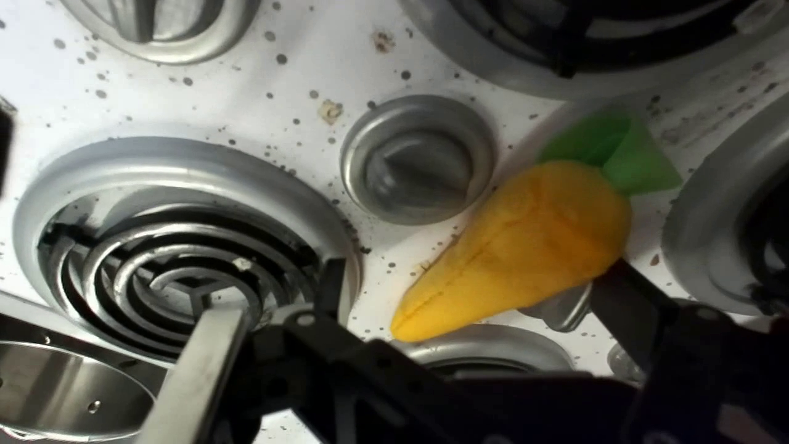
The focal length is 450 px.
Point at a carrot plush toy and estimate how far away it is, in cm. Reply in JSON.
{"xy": [524, 246], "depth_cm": 14.0}
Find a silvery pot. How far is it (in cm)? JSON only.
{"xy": [67, 394], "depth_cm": 31.8}
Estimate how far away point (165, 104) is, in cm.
14.3
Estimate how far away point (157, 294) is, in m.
0.196
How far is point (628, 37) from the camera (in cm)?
12.4
